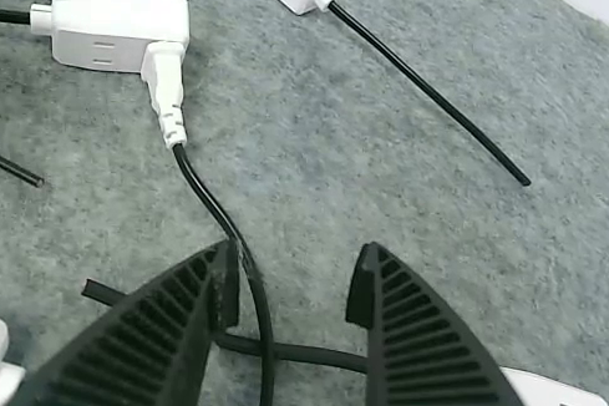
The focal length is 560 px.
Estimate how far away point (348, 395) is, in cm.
18.9
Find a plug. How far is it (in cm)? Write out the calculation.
Position in the image: (165, 77)
Endpoints: (161, 41), (164, 143)
Apparent size = √((164 - 161)² + (143 - 41)²) = 102 px
True size ≈ 3.8 cm
Depth = focal length · true size / apparent size = 560 · 3.8 / 102 = 20.9 cm
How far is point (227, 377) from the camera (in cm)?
17.8
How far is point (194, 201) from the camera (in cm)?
20.6
